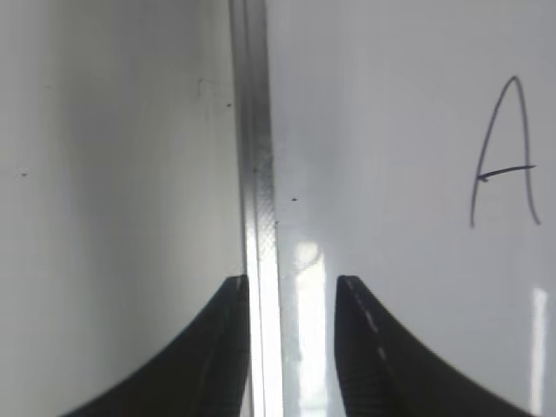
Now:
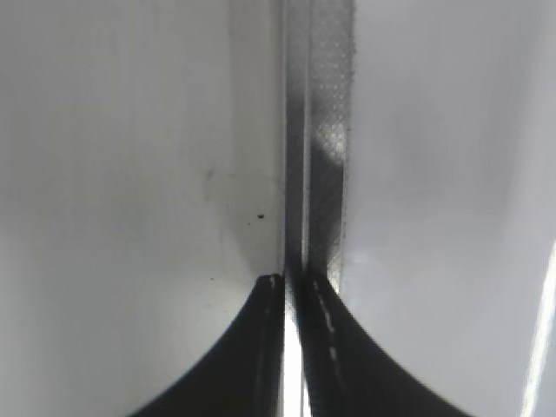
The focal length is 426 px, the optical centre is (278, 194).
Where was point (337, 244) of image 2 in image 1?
[275, 120]
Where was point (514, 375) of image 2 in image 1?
[380, 204]
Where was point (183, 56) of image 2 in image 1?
[200, 27]
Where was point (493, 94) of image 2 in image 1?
[342, 45]
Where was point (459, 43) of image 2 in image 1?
[323, 22]
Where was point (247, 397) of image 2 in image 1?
on the gripper
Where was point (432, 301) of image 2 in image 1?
[327, 155]
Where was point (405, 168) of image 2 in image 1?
[306, 81]
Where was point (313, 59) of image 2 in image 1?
[258, 28]
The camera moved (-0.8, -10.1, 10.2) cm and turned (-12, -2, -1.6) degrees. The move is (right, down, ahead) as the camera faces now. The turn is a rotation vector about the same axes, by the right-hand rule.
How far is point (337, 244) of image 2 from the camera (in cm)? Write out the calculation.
Match in image 1: (275, 120)
Lens distortion: small
Without the rotation = (275, 120) rotated by (12, 2, 1.6) degrees = (294, 23)
Parallax in y = 23 - 244 = -221 px
Pixels from centre = 23 - 194 = -171 px
Depth = (focal length * move down - pixels from centre * move ahead) / parallax = (426 * (-10.1) - (-171) * 10.2) / (-221) = (-4302.6 - (-1744.2)) / (-221) = -2558.4 / (-221) = 11.6 cm
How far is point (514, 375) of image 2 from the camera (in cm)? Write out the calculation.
Match in image 1: (380, 204)
Lens distortion: small
Without the rotation = (380, 204) rotated by (12, 2, 1.6) degrees = (399, 117)
Parallax in y = 117 - 375 = -258 px
Pixels from centre = 117 - 194 = -77 px
Depth = (focal length * move down - pixels from centre * move ahead) / parallax = (426 * (-10.1) - (-77) * 10.2) / (-258) = (-4302.6 - (-785.4)) / (-258) = -3517.2 / (-258) = 13.6 cm
